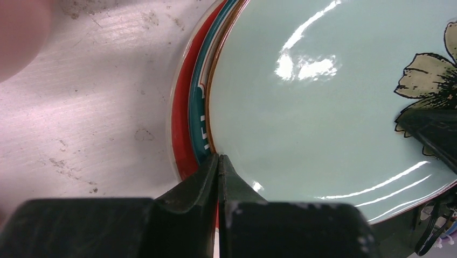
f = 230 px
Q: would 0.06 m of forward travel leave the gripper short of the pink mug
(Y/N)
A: N.
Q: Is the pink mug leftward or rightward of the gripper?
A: Left.
